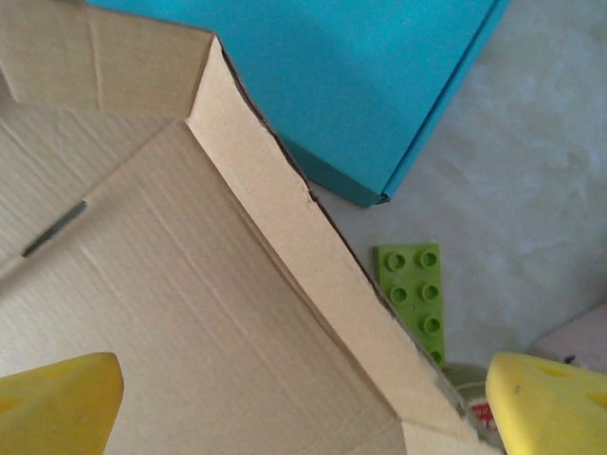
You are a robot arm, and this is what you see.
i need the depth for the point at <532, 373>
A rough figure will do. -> 8 centimeters
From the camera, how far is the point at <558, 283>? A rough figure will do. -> 20 centimeters
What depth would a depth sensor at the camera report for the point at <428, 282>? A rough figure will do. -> 18 centimeters
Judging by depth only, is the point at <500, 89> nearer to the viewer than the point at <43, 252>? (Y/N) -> N
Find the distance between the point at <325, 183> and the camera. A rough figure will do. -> 18 centimeters
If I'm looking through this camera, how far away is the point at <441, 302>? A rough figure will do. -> 18 centimeters
